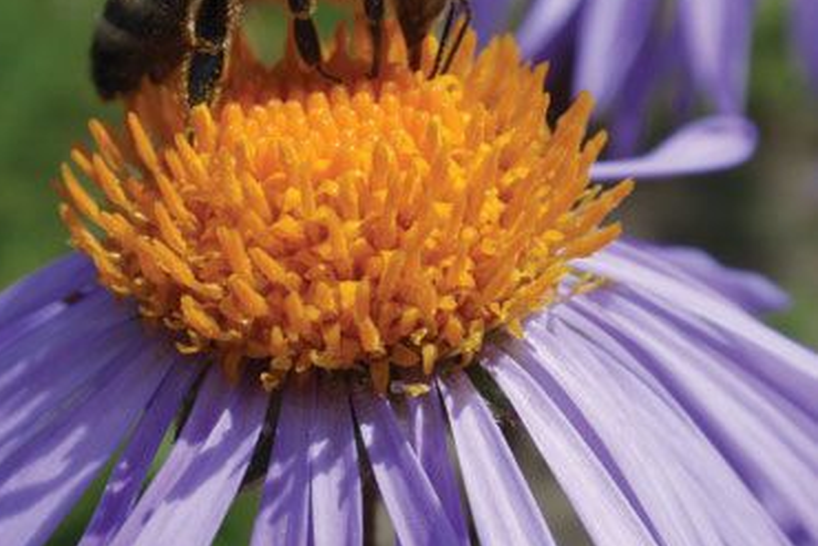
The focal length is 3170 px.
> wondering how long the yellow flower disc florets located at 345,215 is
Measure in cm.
Approximately 1.7 centimeters
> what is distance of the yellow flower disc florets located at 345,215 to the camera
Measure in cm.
Approximately 9.6 centimeters
